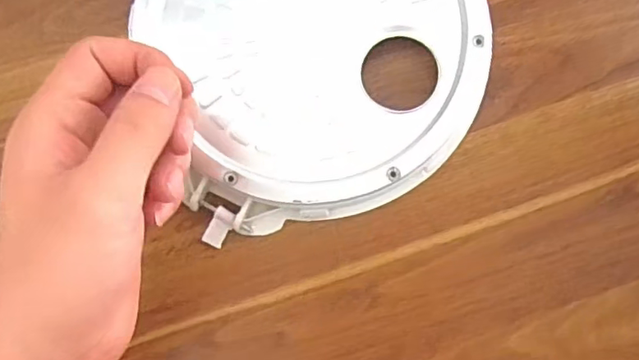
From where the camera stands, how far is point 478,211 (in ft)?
1.00

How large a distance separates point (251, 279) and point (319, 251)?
0.130 ft

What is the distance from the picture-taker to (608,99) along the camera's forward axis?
311mm

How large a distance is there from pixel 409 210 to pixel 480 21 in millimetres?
111

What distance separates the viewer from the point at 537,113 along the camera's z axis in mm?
310

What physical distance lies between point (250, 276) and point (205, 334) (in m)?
0.04

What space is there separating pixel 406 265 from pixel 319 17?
145 millimetres

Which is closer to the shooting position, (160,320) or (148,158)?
(148,158)

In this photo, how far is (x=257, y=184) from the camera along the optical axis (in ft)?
0.97

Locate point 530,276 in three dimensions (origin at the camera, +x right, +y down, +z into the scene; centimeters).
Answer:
(11.2, 5.1, 30.1)

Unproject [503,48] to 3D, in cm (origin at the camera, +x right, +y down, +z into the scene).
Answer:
(10.4, -7.5, 31.5)

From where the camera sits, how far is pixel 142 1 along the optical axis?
1.006ft

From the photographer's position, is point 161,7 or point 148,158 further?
point 161,7

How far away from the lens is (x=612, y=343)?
29.8 cm

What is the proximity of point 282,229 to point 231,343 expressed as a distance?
6.6 cm

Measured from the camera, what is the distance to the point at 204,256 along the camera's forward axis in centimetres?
30.9

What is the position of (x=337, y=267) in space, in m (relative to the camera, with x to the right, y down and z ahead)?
(0.010, 0.047, 0.309)

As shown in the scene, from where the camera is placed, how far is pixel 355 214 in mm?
308

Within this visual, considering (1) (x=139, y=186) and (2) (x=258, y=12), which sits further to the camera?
(2) (x=258, y=12)

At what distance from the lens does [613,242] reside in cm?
30.1
